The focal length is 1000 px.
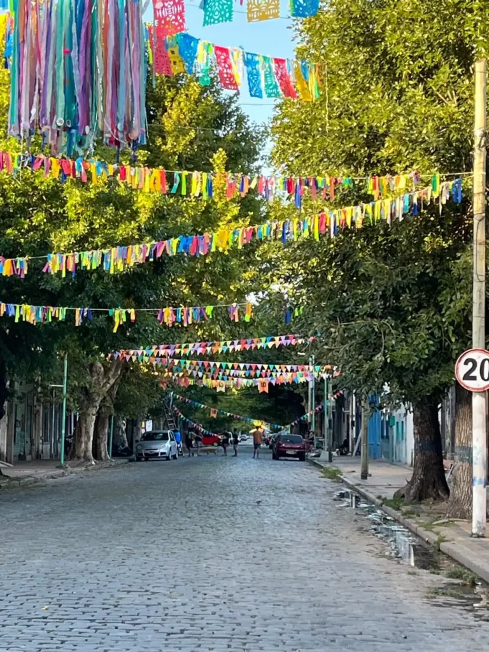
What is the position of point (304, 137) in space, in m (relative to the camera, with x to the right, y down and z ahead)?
(1.14, -3.61, 19.30)

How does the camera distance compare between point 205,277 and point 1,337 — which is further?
point 205,277

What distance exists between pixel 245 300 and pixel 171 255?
15.9 metres

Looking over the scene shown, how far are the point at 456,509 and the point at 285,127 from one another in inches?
318

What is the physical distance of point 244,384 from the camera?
5216cm

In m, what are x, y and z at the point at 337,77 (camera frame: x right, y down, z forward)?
(1.69, -4.49, 18.17)

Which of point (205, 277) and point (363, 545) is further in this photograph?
point (205, 277)

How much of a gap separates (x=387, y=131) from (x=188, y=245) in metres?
4.95

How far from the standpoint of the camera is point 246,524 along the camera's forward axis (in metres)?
16.8

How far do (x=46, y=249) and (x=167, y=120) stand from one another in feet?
40.9

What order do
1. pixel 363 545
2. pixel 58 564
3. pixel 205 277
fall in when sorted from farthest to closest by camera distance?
pixel 205 277
pixel 363 545
pixel 58 564

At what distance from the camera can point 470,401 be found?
1714 cm

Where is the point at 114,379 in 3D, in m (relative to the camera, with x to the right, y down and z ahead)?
(-5.48, 2.24, 42.28)

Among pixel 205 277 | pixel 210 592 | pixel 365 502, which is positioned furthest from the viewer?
pixel 205 277

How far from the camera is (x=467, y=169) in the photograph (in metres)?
16.2

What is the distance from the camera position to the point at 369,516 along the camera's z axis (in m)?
19.5

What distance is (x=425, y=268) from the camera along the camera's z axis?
1659cm

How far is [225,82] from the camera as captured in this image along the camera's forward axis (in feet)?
39.1

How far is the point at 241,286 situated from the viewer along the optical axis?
119 ft

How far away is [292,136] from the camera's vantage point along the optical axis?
19.5 meters

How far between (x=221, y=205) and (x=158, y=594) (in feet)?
76.7

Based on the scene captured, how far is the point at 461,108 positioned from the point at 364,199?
9.41 feet

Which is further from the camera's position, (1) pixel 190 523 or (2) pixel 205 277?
(2) pixel 205 277
